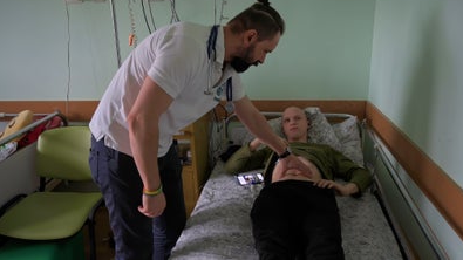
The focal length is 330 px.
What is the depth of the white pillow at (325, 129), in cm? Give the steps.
Edge pixels: (317, 107), (340, 151)
Physical span: about 36.5 cm
Span in pixels = sqrt((340 - 317)^2 + (151 - 107)^2) = 50 px
Distance from the camera = focal length * physical span / span in pixels = 330 * 36.5 / 50 = 240.9 cm
